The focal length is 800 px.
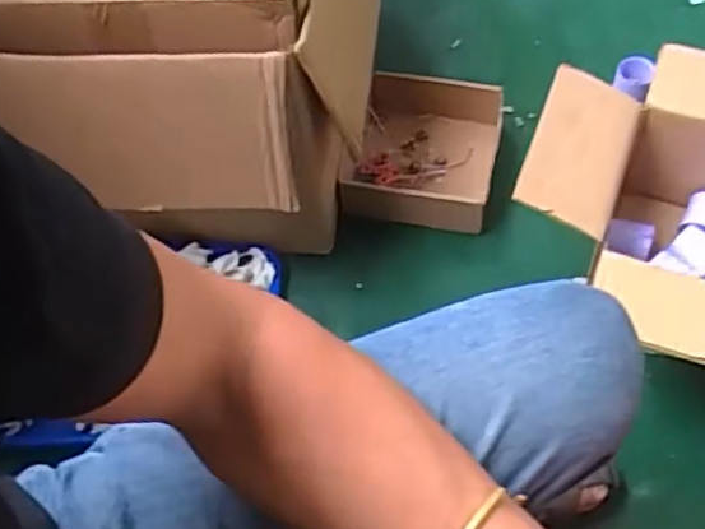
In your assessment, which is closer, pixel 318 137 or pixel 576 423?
pixel 576 423

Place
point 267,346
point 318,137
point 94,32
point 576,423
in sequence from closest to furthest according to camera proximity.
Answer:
1. point 267,346
2. point 576,423
3. point 94,32
4. point 318,137

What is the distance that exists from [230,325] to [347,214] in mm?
705

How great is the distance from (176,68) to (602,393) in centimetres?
49.4

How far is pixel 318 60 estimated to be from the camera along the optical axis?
0.754 metres

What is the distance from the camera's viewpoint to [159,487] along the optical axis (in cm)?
41.9

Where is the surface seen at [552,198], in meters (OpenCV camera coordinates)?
(0.211, -0.070, 0.824)

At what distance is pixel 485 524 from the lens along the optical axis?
338mm

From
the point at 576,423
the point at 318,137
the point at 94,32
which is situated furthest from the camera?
the point at 318,137

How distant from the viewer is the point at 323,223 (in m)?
0.974

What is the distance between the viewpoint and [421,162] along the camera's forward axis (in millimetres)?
1066

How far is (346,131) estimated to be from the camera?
833 mm

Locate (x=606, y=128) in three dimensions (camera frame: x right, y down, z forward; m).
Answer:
(0.259, -0.139, 0.792)

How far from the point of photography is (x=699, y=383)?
0.858m

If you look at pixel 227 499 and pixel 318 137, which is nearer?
pixel 227 499

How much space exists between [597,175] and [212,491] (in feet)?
1.819

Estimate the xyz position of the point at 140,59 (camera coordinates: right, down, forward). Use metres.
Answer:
(-0.186, -0.183, 0.717)

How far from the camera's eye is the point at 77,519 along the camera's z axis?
422 millimetres

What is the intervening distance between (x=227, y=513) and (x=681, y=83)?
29.42 inches

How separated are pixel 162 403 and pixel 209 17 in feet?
1.571

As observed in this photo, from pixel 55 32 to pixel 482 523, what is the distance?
1.964ft

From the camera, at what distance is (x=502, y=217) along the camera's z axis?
99.4 cm

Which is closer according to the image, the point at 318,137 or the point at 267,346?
the point at 267,346
